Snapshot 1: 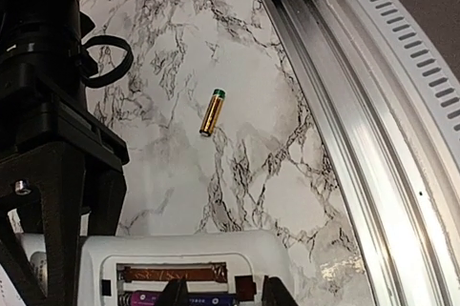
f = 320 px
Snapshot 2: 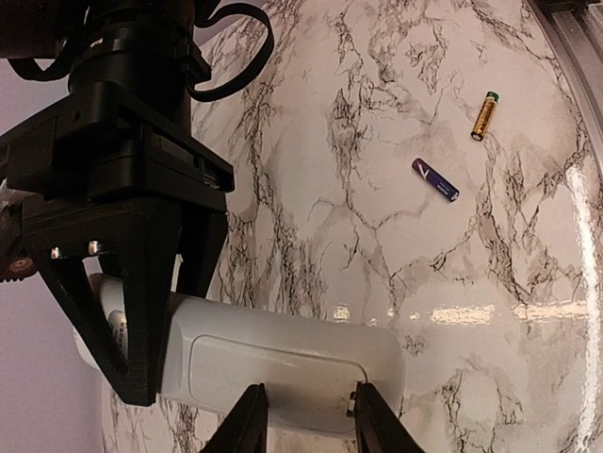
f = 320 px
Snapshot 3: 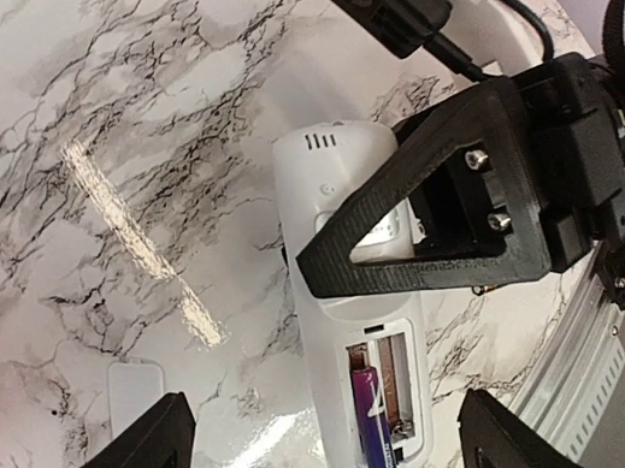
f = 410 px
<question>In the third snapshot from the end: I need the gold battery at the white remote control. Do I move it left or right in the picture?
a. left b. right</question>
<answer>a</answer>
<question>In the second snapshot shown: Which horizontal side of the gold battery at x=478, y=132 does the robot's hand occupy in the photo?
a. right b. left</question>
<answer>b</answer>
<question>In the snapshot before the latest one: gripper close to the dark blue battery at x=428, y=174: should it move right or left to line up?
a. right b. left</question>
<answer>a</answer>
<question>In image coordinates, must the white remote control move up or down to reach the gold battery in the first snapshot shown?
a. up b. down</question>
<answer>a</answer>
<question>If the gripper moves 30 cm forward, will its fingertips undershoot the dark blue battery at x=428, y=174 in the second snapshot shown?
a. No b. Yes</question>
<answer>a</answer>
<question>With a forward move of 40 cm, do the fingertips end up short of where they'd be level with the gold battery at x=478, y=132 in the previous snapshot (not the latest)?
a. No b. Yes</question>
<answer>a</answer>
